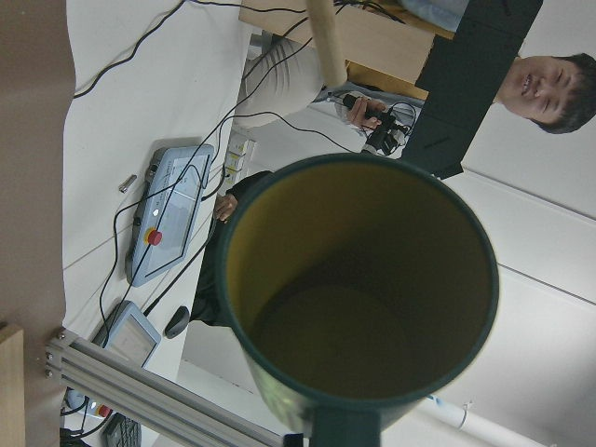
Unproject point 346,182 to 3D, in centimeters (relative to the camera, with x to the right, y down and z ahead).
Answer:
(1.6, -1.5, 14.4)

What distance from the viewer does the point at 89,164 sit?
0.640 m

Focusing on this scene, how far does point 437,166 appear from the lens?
92.1 centimetres

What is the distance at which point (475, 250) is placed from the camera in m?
0.125

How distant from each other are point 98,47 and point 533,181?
2.093m

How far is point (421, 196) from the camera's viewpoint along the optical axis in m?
0.138

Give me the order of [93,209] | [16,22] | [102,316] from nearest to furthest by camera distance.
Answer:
1. [16,22]
2. [93,209]
3. [102,316]

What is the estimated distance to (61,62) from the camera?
37.1 centimetres

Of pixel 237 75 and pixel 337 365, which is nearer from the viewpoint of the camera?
pixel 337 365

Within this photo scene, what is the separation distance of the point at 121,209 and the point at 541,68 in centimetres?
107.1

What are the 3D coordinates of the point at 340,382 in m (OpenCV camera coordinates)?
(0.017, 0.063, 0.174)

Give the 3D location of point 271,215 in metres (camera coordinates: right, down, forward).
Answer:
(-0.009, -0.003, 0.140)

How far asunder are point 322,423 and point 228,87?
0.993 m

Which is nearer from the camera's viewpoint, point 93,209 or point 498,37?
point 93,209

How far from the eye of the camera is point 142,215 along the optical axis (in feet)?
2.650

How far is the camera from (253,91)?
43.44 inches

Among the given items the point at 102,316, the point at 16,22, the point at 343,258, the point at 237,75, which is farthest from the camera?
the point at 237,75

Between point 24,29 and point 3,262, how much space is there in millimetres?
212

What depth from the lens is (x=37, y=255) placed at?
1.470 feet

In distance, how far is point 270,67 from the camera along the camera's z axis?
1.110m

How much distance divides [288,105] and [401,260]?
1143 millimetres

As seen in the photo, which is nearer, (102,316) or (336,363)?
(336,363)

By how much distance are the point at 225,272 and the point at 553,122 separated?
131.3cm
